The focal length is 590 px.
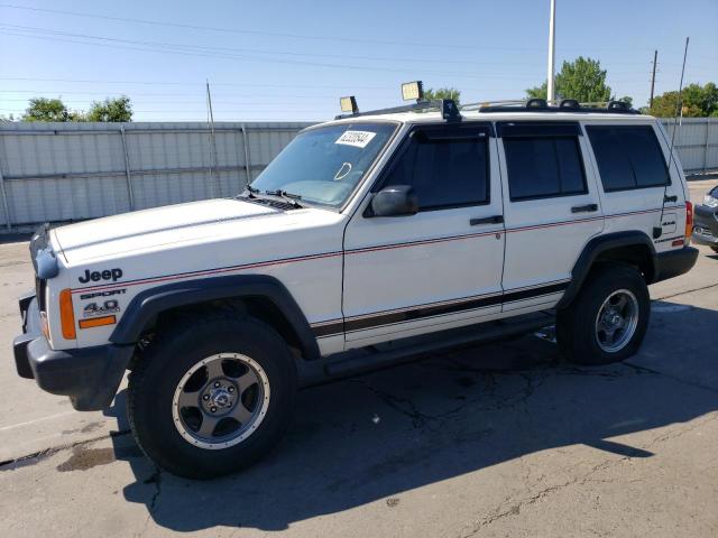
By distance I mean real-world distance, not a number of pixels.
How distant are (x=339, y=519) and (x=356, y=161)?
2.21 meters

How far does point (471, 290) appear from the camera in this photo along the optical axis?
13.8 ft

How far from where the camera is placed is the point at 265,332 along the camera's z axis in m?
3.42

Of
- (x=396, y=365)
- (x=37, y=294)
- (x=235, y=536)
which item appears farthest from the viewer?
(x=396, y=365)

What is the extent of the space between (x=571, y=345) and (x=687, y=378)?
924mm

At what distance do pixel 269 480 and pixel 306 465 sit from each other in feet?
0.84

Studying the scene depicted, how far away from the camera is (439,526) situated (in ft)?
9.72

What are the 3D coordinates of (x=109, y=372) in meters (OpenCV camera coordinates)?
(-1.31, 0.54, 3.09)

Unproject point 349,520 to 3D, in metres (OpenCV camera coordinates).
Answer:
(-0.05, 1.29, 3.03)

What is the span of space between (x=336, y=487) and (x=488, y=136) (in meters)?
2.61

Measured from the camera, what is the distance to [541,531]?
9.50 feet

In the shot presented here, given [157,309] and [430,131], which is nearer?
[157,309]

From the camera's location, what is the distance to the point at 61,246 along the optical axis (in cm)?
338

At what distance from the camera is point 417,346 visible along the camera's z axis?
4105 mm

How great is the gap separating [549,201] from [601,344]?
1.53m

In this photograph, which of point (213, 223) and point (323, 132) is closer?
point (213, 223)

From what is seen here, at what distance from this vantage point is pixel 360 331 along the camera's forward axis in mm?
3807

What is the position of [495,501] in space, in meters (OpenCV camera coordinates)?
(0.73, 1.25, 3.16)

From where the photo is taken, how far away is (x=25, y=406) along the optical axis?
454cm

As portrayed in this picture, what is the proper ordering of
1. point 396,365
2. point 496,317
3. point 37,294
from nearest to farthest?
point 37,294
point 496,317
point 396,365

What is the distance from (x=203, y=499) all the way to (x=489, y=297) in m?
2.34

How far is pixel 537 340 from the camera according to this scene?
5.85 meters

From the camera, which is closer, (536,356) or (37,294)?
(37,294)
